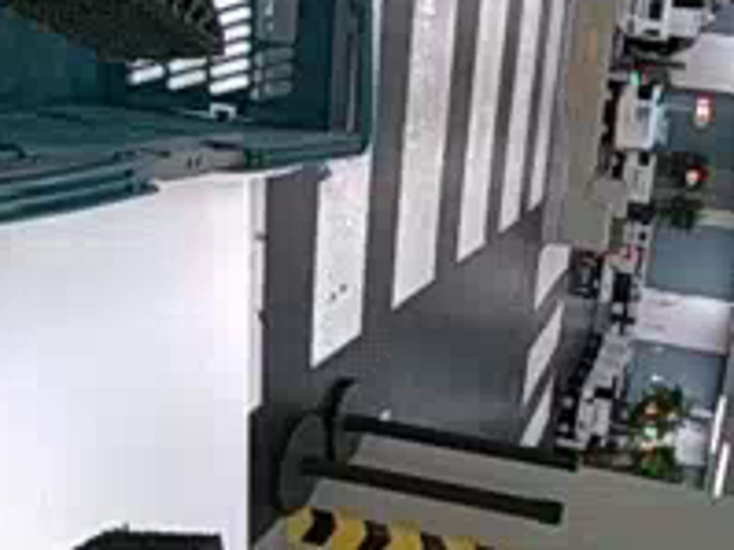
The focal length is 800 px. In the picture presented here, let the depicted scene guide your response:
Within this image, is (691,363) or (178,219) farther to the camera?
(691,363)

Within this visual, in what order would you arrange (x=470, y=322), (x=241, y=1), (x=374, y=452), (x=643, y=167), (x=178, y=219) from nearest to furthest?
(x=241, y=1) → (x=178, y=219) → (x=374, y=452) → (x=470, y=322) → (x=643, y=167)

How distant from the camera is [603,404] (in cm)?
987.5

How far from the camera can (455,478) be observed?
312.0 cm

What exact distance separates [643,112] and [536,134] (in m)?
3.637

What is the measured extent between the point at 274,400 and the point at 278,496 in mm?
315

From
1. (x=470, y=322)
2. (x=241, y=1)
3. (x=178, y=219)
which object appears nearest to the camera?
(x=241, y=1)

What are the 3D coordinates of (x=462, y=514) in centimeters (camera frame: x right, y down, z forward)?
(33.8, 83.9, 276.4)

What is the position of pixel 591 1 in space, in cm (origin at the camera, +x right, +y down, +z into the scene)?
(191.9, -234.2, 665.2)

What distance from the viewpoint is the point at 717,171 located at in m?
12.165

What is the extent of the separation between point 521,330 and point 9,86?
6.270 meters

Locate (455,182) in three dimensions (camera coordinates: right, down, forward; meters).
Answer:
(0.445, -0.453, 3.941)

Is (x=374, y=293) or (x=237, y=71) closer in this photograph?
(x=237, y=71)

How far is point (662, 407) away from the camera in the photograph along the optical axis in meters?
10.589

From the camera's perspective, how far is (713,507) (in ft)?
9.285

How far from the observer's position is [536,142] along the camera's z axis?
226.81 inches

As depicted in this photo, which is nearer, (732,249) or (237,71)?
(237,71)

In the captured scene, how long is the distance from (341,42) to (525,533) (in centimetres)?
252.0

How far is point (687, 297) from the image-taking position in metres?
12.524

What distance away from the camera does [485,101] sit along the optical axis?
424.7 cm

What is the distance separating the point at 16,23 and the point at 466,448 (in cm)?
257.3

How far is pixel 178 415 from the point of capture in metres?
0.626

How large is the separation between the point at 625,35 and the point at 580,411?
4.607m
